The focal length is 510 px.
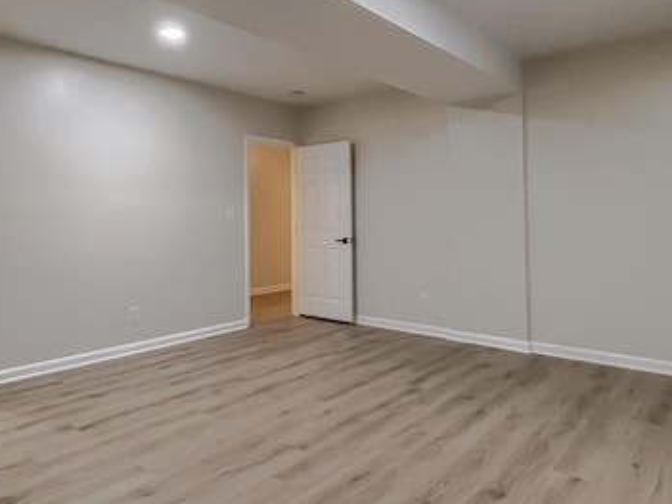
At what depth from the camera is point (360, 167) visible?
5965 mm

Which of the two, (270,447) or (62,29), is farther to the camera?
(62,29)

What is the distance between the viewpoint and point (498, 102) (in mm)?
4787

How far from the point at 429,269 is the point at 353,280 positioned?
0.97 meters

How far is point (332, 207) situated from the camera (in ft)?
20.2

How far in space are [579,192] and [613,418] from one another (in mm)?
1934

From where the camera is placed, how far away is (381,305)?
19.5 feet

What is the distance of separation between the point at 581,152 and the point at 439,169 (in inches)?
53.7

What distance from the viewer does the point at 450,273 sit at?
17.4ft

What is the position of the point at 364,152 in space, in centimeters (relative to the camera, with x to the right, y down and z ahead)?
(32, -118, 591)

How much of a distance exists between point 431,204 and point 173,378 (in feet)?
9.99

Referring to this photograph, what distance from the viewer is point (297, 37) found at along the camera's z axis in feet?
10.2

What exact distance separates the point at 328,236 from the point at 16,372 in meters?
3.48

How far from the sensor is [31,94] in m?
3.86

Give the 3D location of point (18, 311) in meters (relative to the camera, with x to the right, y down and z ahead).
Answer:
(-2.45, 0.44, 3.90)

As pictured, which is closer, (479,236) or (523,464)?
(523,464)

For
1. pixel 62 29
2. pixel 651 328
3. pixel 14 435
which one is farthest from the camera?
pixel 651 328

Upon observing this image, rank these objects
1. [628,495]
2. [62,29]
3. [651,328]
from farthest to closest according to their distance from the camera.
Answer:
[651,328] > [62,29] > [628,495]

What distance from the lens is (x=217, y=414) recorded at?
130 inches

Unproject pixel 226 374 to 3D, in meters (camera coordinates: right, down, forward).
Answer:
(-0.87, 0.94, 4.12)

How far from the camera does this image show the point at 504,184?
4.82 metres

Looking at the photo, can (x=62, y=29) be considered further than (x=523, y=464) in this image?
Yes

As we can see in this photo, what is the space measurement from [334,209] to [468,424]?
3.40 metres
